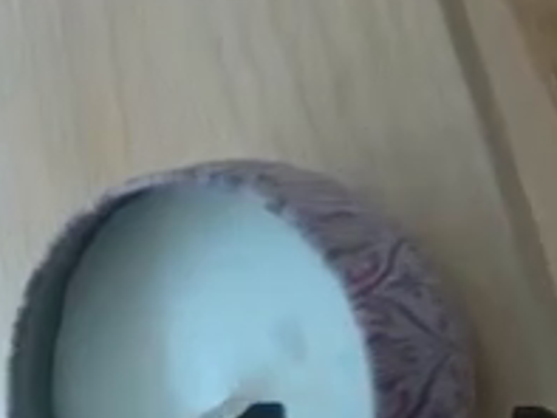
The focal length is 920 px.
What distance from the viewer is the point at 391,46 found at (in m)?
0.14

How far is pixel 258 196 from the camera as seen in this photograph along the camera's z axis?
107 millimetres

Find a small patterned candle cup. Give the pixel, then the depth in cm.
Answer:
[244,374], 11.2 cm

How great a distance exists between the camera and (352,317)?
0.10 metres

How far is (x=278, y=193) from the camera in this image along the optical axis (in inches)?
4.23

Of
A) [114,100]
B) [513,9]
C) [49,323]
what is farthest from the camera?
[513,9]

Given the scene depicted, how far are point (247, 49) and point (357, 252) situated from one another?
0.200ft

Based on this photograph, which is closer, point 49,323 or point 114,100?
point 49,323

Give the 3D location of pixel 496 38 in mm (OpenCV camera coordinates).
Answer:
(68, -53, 287)

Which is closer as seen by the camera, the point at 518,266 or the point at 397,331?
the point at 397,331

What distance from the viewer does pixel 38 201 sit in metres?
0.18

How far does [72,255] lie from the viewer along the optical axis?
0.402ft

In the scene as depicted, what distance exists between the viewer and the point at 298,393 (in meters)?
0.11

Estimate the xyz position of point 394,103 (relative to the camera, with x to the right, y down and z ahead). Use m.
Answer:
(0.018, -0.016, 0.140)

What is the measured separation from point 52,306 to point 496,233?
0.206ft

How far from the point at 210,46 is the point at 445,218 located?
0.170 ft

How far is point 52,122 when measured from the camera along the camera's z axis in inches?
6.95
